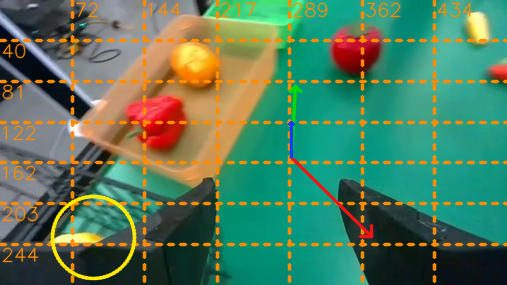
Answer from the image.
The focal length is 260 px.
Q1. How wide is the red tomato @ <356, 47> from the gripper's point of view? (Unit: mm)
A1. About 67 millimeters across.

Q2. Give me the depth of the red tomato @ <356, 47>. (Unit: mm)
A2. 335 millimeters, roughly.

